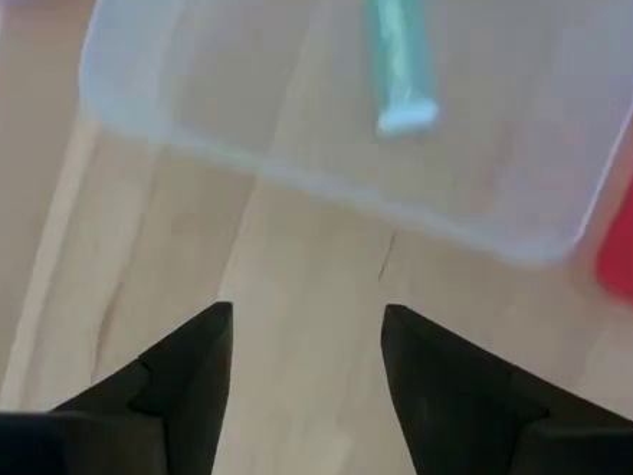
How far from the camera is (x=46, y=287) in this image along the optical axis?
0.736 ft

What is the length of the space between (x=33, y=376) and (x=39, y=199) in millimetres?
94

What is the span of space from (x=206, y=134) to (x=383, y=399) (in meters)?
0.162

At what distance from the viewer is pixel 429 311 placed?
0.241 m

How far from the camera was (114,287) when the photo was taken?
8.95 inches

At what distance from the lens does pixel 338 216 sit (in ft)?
0.762

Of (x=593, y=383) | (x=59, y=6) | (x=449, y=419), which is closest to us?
(x=449, y=419)

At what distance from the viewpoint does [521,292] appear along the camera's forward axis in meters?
0.244

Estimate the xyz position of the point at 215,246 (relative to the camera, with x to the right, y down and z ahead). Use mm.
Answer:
(-51, 5, 229)

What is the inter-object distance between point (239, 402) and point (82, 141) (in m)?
0.154

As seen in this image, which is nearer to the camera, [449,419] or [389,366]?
[449,419]

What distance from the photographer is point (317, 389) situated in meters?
0.242

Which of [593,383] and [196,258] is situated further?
[593,383]

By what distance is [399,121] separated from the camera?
0.203 m

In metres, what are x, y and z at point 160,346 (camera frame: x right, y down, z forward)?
(-0.027, 0.019, 0.079)

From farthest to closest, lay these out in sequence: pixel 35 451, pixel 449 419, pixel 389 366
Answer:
pixel 389 366
pixel 449 419
pixel 35 451

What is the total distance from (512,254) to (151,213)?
0.180 m

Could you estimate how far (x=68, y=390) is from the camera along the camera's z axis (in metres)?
0.231

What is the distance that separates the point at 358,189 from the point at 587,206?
0.362ft

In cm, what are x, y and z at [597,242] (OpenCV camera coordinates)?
(13.8, 0.3, 24.3)

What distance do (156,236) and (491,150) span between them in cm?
16.9

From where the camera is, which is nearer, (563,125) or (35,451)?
(35,451)

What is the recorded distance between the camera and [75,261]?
0.224m
